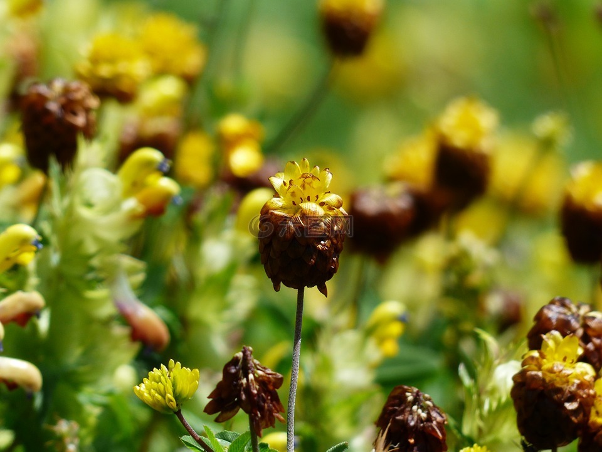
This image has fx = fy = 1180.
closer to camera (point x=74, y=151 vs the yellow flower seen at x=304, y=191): The yellow flower seen at x=304, y=191.
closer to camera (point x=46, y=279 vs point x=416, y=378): Point x=46, y=279.
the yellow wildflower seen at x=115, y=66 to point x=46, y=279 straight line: 1.7 inches.
